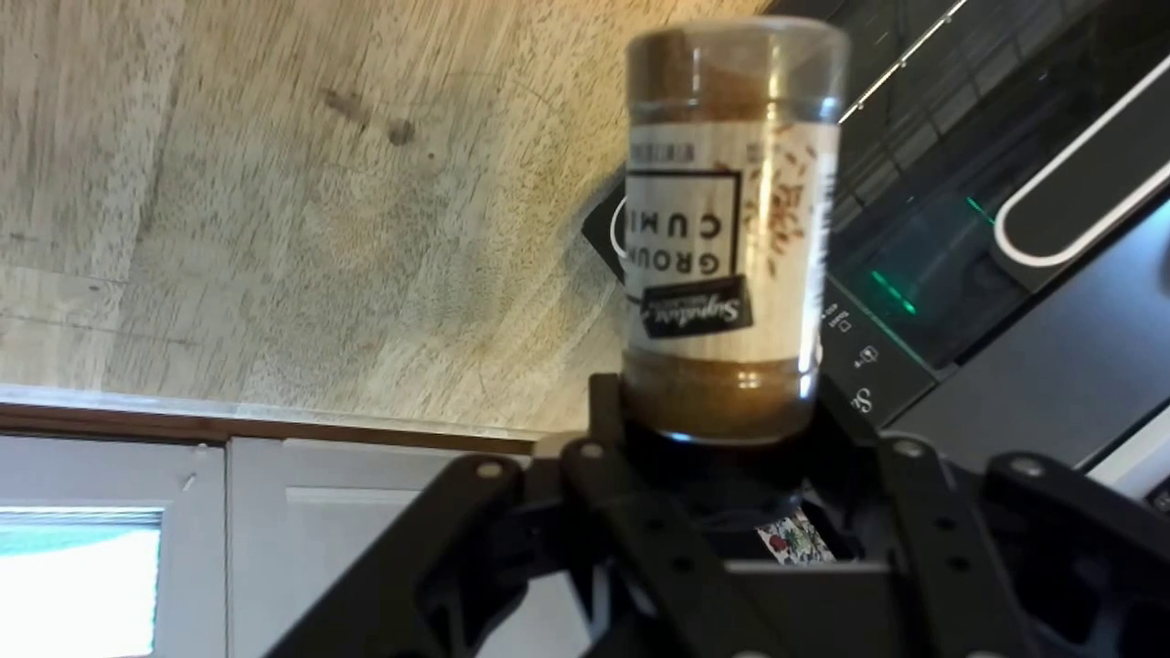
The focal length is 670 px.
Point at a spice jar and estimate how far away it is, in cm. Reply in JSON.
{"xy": [733, 80], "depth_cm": 11.5}
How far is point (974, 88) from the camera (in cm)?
33.7
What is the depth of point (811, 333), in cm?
13.4
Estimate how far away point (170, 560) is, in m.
1.376
